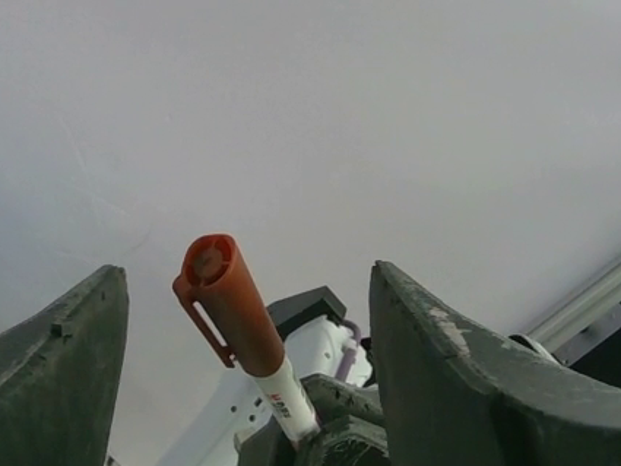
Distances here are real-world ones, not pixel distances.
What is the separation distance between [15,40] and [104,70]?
105 millimetres

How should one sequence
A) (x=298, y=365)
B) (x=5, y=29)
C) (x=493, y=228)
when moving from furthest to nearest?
1. (x=493, y=228)
2. (x=5, y=29)
3. (x=298, y=365)

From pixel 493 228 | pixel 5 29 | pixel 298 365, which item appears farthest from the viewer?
pixel 493 228

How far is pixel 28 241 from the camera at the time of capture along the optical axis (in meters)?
0.729

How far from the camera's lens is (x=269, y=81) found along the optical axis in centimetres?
69.3

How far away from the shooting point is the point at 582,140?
2.398ft

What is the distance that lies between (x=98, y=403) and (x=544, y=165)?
70.0 centimetres

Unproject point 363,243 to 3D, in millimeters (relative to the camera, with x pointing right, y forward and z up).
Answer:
(60, 753, -11)

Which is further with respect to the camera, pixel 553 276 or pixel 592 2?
pixel 553 276

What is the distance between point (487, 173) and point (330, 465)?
60.1cm

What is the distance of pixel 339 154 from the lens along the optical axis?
2.365ft

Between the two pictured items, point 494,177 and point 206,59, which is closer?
point 206,59

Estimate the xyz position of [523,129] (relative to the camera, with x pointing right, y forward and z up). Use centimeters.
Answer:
(23.7, 72.3, 11.7)

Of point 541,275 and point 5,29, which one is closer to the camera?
point 5,29

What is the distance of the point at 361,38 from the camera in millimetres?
685

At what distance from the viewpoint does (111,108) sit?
691 mm

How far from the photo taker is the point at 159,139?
0.704 metres

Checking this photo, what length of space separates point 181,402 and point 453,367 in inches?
30.00

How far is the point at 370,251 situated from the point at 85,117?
36.5cm

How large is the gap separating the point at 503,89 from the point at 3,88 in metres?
0.560

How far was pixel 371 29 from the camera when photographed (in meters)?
0.683

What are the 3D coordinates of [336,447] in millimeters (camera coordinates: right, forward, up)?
(7, 179, -59)

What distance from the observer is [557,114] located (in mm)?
720
